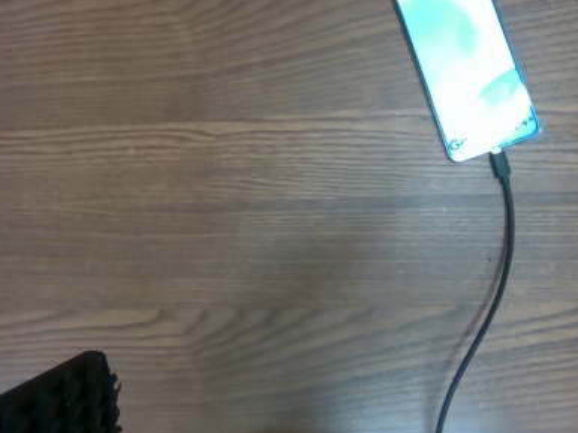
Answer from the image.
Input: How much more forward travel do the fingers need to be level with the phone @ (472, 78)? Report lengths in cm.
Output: 33 cm
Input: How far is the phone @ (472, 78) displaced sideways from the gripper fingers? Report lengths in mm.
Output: 100 mm to the right
